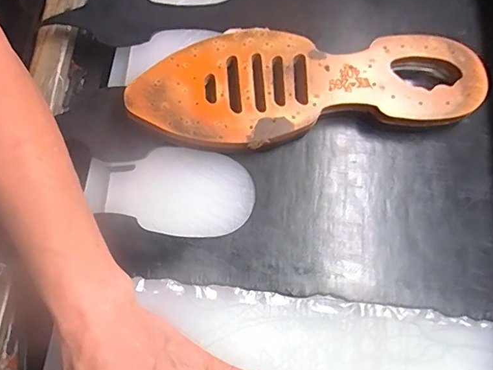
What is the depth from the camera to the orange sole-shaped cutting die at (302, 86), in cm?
38.2
